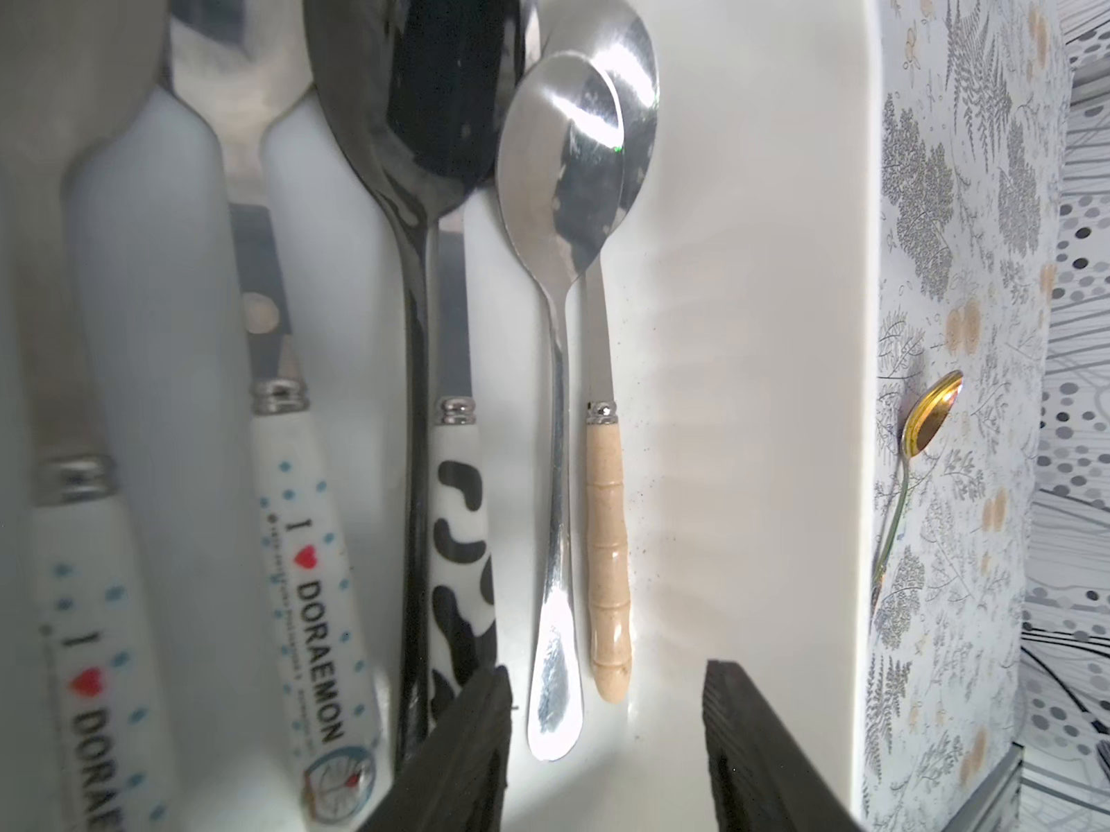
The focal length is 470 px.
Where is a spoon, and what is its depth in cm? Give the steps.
Pixel: (558, 163)
Endpoints: (560, 53), (560, 756)
Apparent size = 756 - 53 = 703 px
Actual size ≈ 16.5 cm
Distance = focal length * actual size / apparent size = 470 * 16.5 / 703 = 11.0 cm
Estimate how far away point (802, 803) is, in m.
0.059
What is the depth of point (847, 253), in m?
0.099
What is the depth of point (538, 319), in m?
0.120
